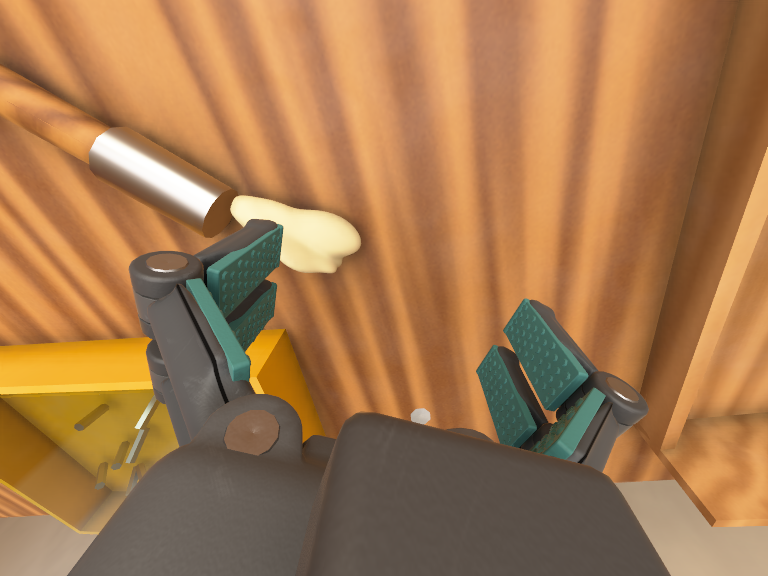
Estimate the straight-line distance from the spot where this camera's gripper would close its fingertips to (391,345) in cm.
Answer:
13.9

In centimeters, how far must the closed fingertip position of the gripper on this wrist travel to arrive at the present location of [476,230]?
10.9

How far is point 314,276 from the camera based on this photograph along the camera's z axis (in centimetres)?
23.5

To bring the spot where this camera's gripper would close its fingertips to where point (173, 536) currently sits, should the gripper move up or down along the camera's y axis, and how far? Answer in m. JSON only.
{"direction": "down", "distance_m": 0.019}

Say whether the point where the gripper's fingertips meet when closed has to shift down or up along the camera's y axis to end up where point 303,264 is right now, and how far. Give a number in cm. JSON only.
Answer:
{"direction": "up", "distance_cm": 2.4}

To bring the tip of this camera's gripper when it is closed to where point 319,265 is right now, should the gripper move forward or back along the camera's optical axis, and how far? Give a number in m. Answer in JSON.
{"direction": "forward", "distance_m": 0.048}

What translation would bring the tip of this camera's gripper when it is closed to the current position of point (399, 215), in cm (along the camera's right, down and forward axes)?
(0.8, -6.3, 6.8)

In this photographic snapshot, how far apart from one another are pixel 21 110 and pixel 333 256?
0.643 feet

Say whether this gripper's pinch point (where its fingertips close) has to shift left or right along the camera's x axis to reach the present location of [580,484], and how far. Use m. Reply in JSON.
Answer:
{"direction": "right", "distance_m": 0.016}

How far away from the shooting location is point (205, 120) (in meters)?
0.181

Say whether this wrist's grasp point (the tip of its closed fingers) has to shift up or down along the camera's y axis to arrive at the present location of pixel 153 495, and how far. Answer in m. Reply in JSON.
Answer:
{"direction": "down", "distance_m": 0.017}

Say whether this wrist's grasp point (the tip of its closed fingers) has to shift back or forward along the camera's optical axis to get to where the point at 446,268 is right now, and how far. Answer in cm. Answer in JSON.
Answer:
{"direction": "forward", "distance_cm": 8.7}

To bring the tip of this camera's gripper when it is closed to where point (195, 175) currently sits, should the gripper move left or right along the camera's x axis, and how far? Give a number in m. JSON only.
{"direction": "left", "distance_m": 0.126}

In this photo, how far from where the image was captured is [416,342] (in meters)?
0.263

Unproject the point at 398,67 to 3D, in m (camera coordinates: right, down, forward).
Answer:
(0.008, -0.129, 0.161)

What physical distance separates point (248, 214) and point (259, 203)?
0.011m

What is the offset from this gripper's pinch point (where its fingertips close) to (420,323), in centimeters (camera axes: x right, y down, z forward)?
(2.9, 2.3, 11.6)

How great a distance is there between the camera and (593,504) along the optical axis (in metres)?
0.027

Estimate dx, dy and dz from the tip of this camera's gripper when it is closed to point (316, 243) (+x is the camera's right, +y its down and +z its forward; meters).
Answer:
(-0.050, -0.039, 0.051)
